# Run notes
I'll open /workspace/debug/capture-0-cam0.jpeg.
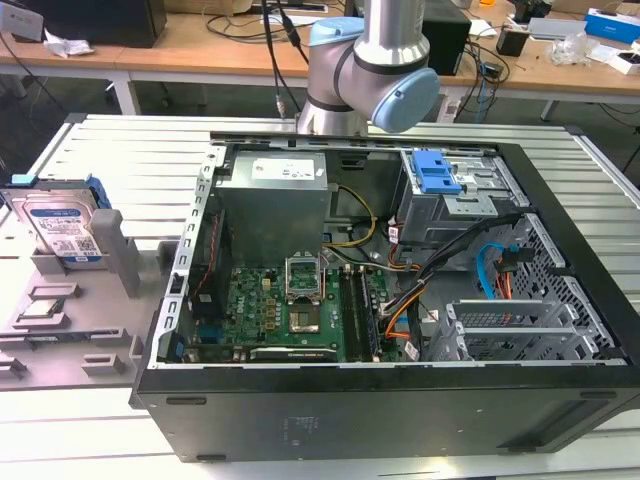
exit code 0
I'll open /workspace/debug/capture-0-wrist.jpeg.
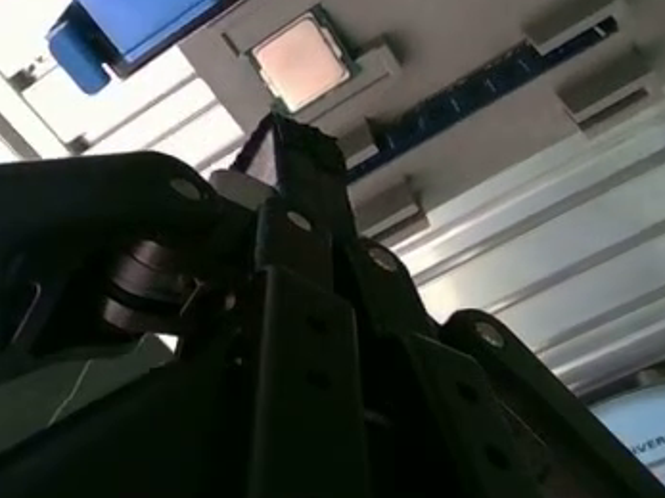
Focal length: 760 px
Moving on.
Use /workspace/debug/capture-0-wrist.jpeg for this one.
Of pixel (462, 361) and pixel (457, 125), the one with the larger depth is pixel (457, 125).
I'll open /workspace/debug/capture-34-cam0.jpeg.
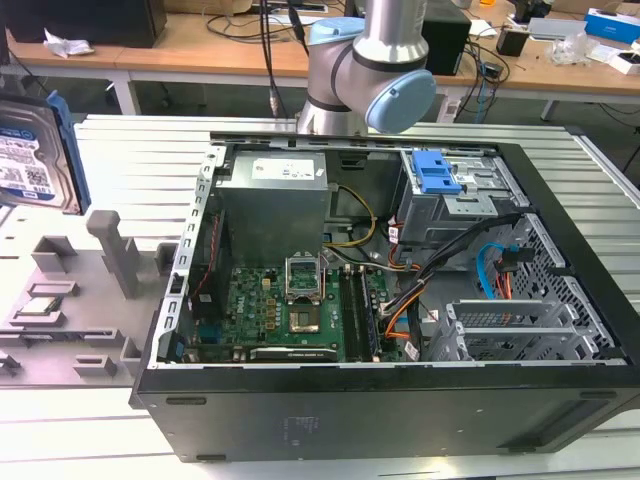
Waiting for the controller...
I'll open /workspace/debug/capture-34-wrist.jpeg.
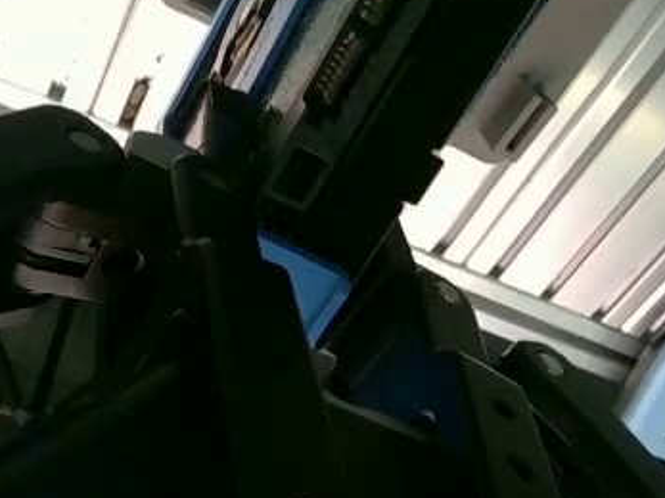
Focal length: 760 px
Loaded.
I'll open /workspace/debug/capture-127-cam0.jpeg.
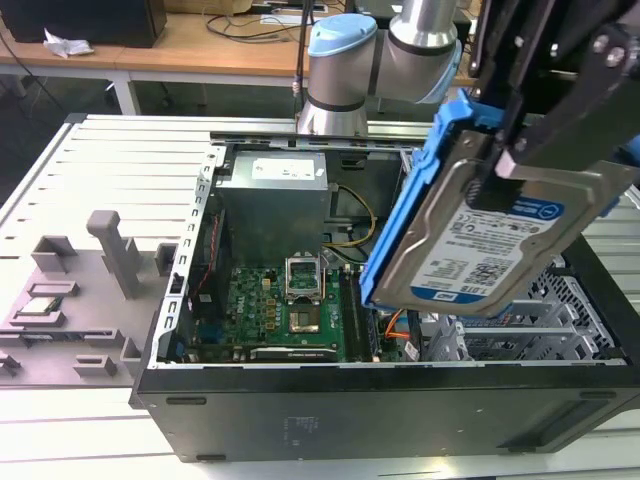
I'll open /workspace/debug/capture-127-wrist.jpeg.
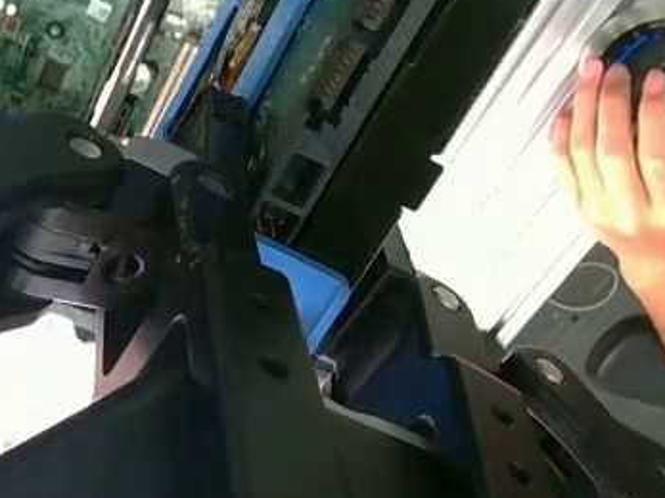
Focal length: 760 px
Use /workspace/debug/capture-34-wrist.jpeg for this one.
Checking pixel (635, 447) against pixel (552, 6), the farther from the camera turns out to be pixel (552, 6).
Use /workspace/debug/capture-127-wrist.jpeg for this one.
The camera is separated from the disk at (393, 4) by 11.7cm.
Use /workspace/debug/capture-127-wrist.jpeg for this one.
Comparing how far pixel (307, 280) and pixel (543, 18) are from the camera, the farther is pixel (543, 18).
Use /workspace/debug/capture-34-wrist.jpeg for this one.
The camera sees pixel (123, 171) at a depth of 10.8cm.
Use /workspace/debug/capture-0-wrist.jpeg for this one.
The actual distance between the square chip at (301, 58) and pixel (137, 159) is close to 21.8cm.
